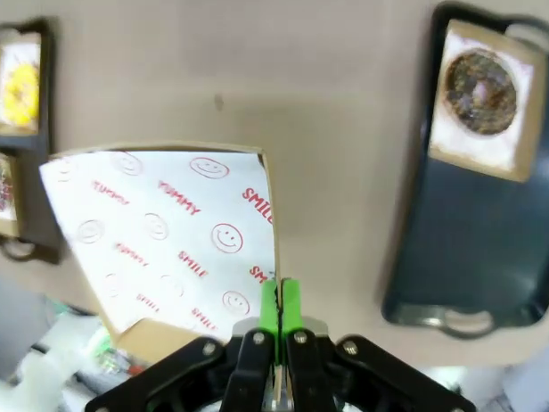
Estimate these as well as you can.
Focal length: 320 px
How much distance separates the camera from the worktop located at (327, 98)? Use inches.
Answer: Close to 13.3in.
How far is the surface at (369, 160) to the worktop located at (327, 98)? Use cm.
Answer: Approximately 8.3cm.
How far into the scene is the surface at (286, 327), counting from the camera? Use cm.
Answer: About 11.5cm from the camera.
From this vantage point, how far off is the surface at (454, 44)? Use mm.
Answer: The depth is 270mm.
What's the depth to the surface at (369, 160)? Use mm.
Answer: Somewhere near 353mm.
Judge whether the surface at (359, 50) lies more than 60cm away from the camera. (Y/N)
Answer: N
